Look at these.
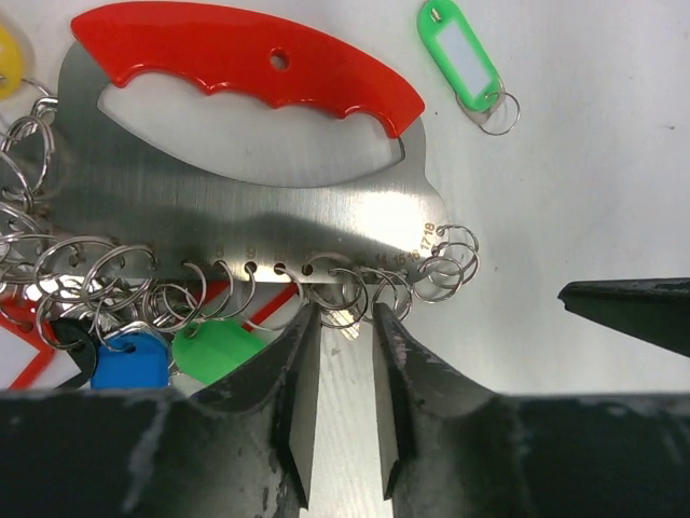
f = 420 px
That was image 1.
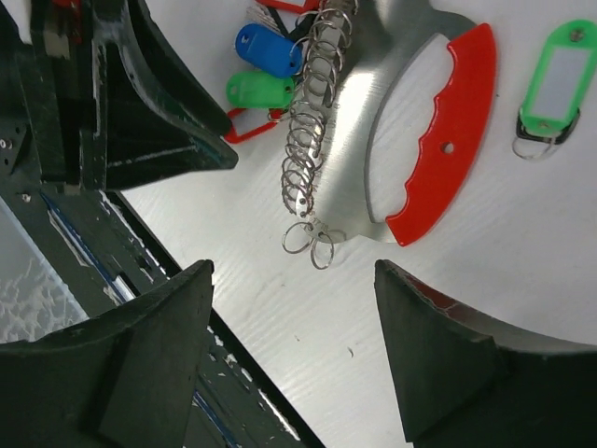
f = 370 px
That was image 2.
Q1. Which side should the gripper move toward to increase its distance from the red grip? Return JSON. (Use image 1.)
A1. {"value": "right"}

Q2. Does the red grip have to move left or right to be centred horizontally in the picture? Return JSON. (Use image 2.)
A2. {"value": "left"}

